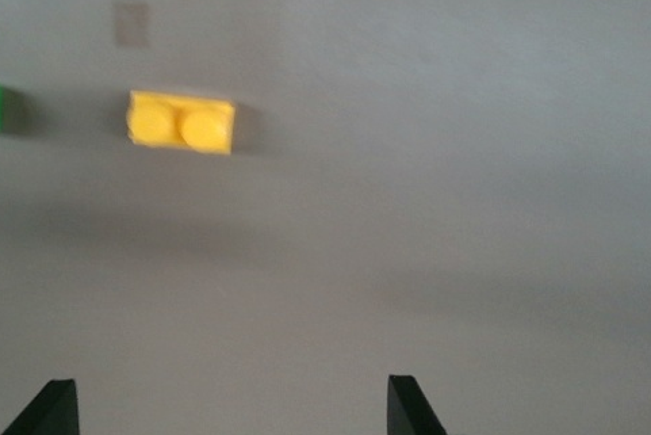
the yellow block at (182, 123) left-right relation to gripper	left
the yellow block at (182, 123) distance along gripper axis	17.1 cm
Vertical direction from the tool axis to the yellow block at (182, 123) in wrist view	up
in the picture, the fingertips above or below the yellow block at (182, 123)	below
